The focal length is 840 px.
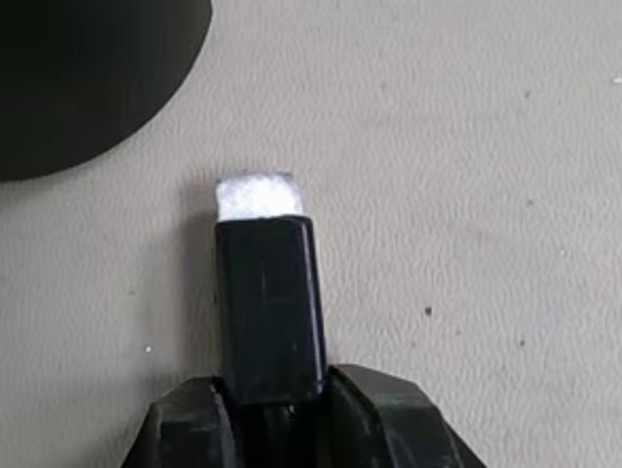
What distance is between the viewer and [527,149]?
124 mm

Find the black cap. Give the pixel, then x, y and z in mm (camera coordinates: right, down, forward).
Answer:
[267, 306], at (-5, 8, 98)

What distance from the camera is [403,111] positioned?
125 mm

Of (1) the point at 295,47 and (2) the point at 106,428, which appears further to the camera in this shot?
(1) the point at 295,47

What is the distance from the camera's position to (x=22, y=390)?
4.07 inches

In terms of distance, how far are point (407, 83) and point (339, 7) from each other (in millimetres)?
16

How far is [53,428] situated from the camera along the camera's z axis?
0.102 m

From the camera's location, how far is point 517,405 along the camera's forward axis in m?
0.109

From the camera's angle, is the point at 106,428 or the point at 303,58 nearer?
the point at 106,428

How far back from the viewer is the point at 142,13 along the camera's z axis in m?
0.102

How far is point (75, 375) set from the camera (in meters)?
0.105

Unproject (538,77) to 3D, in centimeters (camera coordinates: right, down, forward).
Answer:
(3.2, -2.2, 12.8)

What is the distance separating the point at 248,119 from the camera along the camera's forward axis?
123 mm

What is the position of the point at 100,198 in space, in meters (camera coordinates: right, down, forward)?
(-0.029, -0.005, 0.116)

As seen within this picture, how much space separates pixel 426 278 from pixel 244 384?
0.107ft

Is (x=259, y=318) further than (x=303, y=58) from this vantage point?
No

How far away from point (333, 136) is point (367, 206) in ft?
0.038

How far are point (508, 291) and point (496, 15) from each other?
43 millimetres
